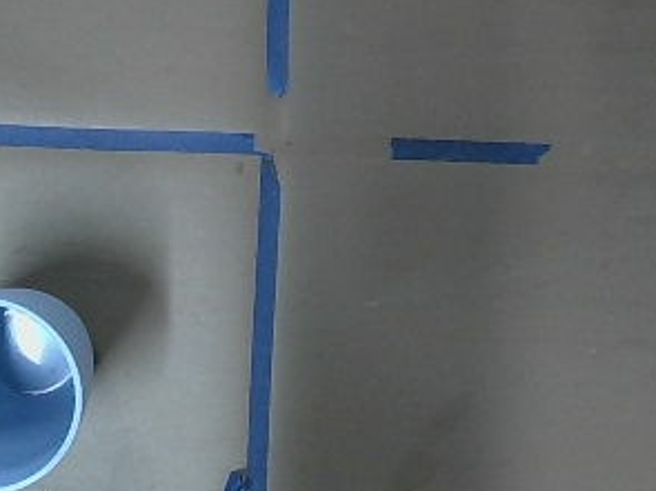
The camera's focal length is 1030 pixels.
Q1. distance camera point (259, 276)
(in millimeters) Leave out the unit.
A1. 493

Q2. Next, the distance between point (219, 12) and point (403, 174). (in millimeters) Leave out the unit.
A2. 115

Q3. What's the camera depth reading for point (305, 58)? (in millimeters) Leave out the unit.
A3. 484

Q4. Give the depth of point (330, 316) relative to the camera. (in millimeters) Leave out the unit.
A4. 498

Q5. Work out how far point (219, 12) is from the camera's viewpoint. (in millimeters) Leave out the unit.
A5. 478

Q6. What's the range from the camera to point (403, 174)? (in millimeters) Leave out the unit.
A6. 493

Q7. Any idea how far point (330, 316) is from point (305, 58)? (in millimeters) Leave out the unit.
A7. 123

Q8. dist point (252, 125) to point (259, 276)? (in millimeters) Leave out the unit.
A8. 72

